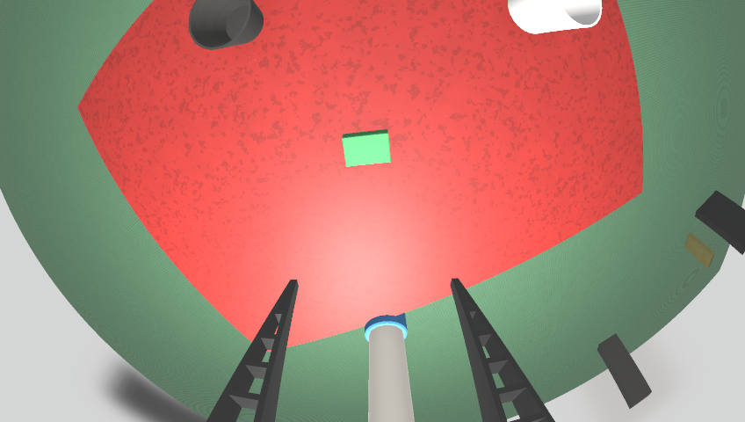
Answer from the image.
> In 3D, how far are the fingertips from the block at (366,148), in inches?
Around 9.2 inches
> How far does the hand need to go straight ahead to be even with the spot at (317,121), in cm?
Around 26.0 centimetres
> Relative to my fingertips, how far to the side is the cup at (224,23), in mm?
Left 198 millimetres
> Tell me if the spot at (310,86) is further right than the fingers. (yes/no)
No
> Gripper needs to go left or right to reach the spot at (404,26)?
Right
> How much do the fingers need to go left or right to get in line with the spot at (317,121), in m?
Left 0.071 metres
